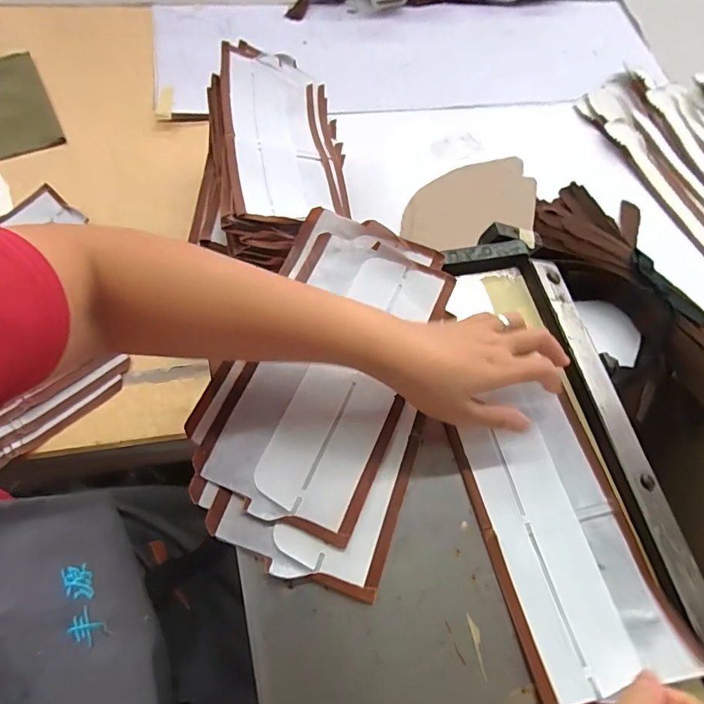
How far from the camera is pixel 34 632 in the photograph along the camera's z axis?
0.590 feet

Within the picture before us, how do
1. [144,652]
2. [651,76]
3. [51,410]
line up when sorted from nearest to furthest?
[144,652]
[51,410]
[651,76]

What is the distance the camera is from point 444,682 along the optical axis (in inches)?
11.08

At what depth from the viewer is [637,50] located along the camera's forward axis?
79.3 cm

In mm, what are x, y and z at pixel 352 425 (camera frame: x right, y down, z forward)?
(0, 56, 338)

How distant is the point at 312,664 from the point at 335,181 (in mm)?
449

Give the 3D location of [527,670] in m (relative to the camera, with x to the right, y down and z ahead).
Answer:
(0.113, 0.207, 0.288)

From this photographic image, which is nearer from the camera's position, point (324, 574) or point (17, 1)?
point (324, 574)

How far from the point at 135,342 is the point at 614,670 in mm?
370

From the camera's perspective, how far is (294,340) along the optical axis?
28.9 cm

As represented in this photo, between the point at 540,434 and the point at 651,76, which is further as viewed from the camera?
the point at 651,76

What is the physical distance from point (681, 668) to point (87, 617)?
347mm

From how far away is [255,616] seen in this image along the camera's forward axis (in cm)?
28.5

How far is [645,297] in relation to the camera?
1.720 ft

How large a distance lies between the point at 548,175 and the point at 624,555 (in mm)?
521

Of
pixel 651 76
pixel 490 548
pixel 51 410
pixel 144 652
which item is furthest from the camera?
pixel 651 76

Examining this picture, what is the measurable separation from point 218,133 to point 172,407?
28.6 cm

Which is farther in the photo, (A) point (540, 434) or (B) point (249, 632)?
(A) point (540, 434)

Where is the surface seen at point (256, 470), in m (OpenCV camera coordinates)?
(-0.068, 0.084, 0.312)

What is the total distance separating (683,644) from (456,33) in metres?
0.87

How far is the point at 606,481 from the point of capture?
1.127ft

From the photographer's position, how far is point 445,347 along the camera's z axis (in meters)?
0.30

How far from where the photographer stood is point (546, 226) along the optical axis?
23.37 inches
